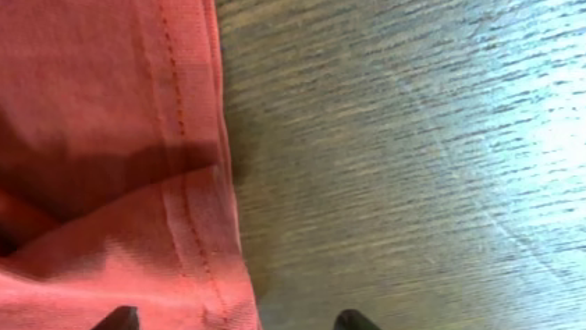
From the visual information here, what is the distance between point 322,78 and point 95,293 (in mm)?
85

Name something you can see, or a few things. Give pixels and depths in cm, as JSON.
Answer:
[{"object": "shirt", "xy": [3, 126], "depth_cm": 11.0}]

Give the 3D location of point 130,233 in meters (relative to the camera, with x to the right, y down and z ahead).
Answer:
(-0.043, 0.018, 0.114)

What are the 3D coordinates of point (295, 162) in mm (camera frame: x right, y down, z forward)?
(0, -1, 118)

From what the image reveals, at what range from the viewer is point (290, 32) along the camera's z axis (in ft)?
0.329

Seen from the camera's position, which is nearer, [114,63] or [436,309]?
[114,63]

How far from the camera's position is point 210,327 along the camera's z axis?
0.136 metres

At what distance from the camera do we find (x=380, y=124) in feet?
0.368

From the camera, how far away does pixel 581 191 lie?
0.402 feet

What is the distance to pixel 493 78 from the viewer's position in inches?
4.18

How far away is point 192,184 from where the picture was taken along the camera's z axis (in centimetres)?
11.4

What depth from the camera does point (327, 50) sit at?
0.103 meters

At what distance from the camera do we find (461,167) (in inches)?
4.68

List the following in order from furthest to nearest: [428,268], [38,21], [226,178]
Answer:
[428,268], [226,178], [38,21]

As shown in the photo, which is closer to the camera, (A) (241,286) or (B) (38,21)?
(B) (38,21)

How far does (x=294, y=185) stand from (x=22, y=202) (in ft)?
0.256

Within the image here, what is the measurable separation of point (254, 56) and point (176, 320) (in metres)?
0.084

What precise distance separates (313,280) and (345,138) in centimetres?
5.1
